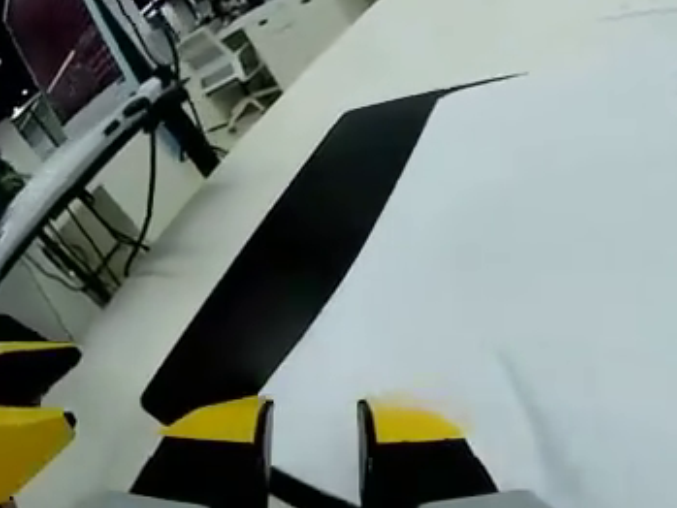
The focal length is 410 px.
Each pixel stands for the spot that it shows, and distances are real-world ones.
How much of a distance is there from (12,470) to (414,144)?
0.956 feet

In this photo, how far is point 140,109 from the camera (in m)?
0.29

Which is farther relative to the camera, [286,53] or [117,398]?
[286,53]

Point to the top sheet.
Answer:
[637,196]

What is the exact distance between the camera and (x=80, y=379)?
0.945ft

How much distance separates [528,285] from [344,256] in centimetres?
11.2

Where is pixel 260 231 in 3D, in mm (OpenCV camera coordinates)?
(-59, -17, 308)

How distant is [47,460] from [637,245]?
218 mm

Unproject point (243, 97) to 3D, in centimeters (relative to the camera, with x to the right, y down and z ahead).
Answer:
(-74.7, -124.3, 303.2)

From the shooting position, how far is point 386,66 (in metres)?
0.43

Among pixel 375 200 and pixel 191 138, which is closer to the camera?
pixel 375 200

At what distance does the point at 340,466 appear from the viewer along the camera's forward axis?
0.14 meters

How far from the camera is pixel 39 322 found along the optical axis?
3.802 ft

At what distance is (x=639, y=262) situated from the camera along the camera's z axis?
13.1 cm

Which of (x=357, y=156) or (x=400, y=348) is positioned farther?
(x=357, y=156)

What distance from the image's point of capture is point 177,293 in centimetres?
30.6

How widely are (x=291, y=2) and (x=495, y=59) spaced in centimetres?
243.2

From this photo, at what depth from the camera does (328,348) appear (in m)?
0.19
